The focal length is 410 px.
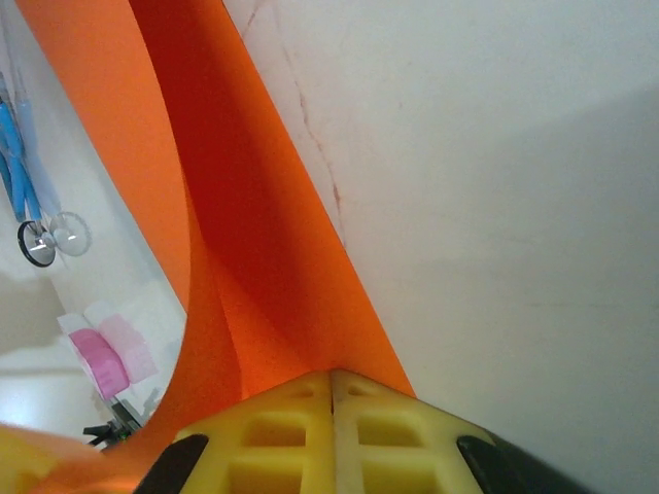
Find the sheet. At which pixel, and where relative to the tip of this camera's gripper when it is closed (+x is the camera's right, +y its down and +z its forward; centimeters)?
[248,237], offset (-2.0, -3.6, 0.1)

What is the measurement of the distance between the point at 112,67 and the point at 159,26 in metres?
0.046

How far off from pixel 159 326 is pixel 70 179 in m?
0.111

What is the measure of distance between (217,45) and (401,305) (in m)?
0.060

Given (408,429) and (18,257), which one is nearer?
(408,429)

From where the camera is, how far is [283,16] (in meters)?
0.065

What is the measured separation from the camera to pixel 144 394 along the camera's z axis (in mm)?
329

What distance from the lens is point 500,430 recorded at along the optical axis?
0.205 feet

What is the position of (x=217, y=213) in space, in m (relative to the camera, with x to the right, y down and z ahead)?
(-0.027, -0.008, 0.101)

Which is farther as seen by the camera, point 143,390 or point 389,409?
point 143,390

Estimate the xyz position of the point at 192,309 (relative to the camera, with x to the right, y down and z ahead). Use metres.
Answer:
(-0.031, 0.014, 0.093)

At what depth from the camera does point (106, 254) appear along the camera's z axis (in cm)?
24.2

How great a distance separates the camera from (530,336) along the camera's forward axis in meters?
0.053

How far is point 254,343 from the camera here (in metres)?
0.114

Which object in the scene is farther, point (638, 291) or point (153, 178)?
point (153, 178)

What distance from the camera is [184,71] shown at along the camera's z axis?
0.089 meters

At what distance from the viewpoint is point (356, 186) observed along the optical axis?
0.219ft

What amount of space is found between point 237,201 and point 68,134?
17.3cm
